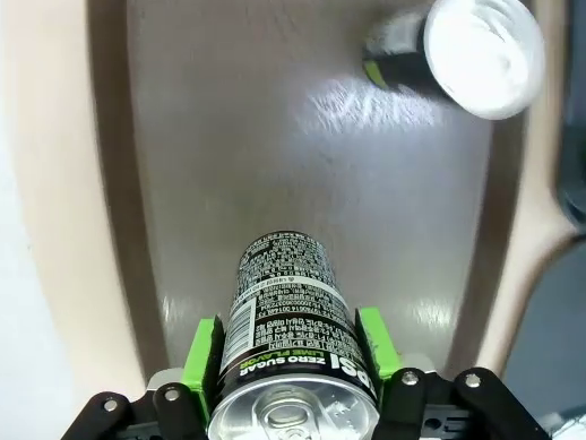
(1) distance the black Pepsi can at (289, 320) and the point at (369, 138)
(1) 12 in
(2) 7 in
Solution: (2)
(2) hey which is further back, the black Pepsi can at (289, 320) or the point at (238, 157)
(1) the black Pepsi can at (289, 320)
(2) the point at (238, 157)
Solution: (2)
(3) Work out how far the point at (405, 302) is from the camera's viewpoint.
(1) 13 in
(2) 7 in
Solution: (1)
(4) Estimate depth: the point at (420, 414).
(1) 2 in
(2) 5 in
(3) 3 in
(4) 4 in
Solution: (4)
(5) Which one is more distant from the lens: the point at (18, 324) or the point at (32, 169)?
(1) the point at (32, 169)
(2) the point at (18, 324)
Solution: (2)
